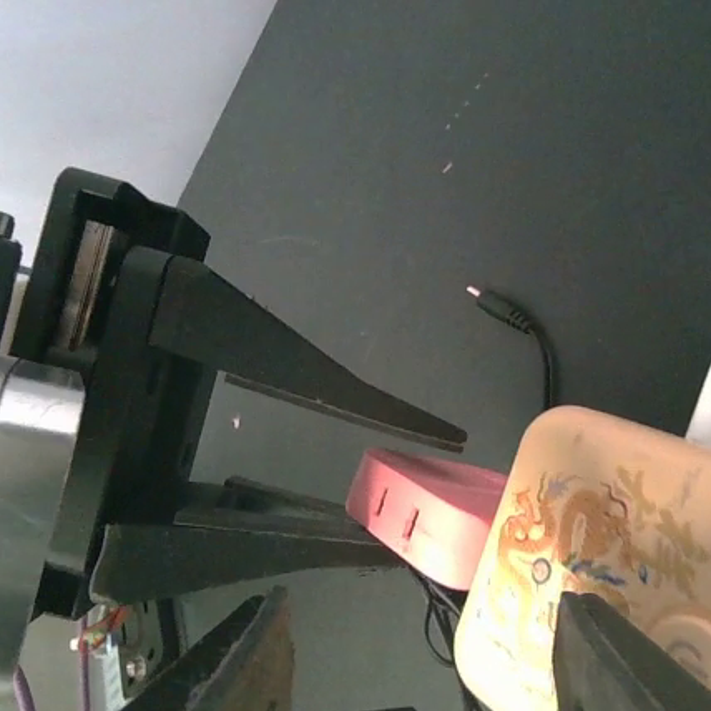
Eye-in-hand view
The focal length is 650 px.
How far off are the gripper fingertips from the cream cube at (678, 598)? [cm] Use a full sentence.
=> Right now, the cream cube at (678, 598) is 3.7cm from the gripper tips.
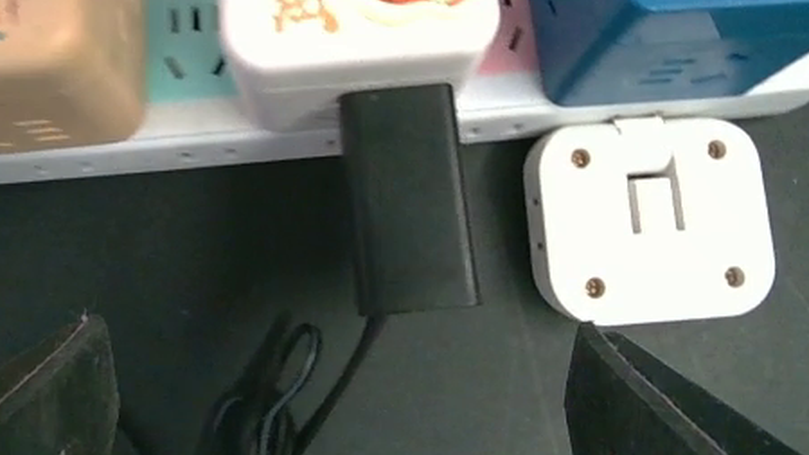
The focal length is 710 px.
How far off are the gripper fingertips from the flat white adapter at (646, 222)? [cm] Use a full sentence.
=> Right now, the flat white adapter at (646, 222) is 13.4cm from the gripper tips.
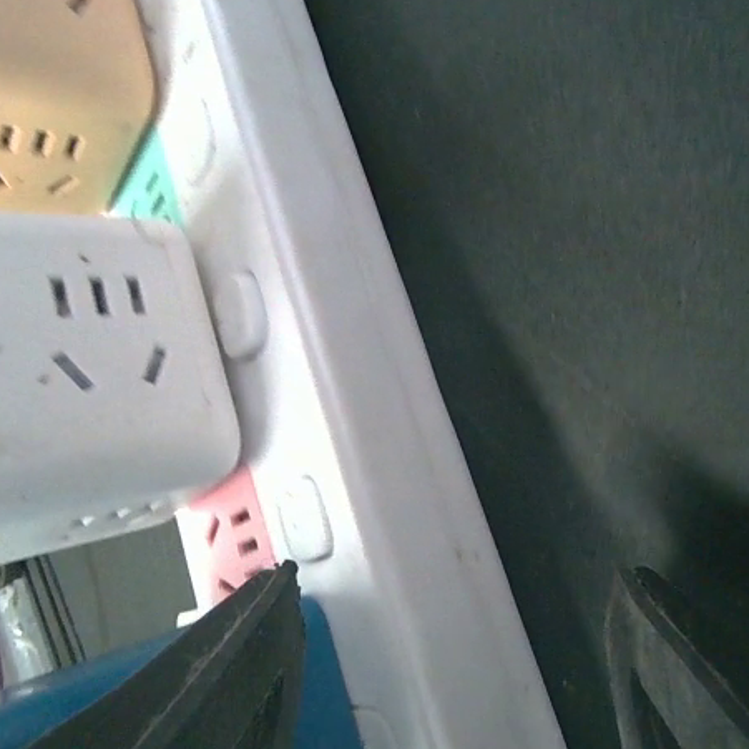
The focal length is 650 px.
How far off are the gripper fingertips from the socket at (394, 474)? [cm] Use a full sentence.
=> Right now, the socket at (394, 474) is 2.1cm from the gripper tips.
